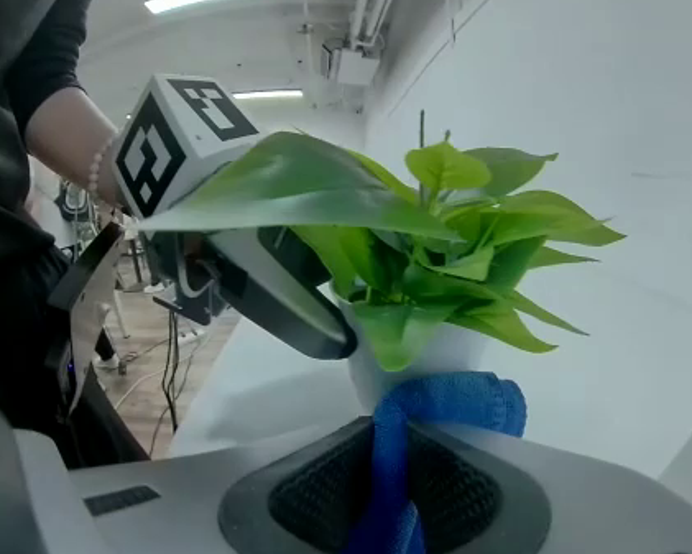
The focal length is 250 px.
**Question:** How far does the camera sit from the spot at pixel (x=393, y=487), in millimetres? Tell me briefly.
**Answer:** The depth is 88 mm.

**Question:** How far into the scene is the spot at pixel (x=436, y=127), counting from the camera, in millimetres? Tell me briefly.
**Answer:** About 1692 mm.

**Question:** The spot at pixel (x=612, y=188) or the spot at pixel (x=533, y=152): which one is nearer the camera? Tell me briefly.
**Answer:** The nearer one is the spot at pixel (x=612, y=188).

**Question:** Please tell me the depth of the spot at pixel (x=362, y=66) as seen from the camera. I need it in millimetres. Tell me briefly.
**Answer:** Around 2836 mm.

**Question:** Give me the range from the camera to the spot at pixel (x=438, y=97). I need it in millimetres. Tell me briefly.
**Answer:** The depth is 1611 mm.

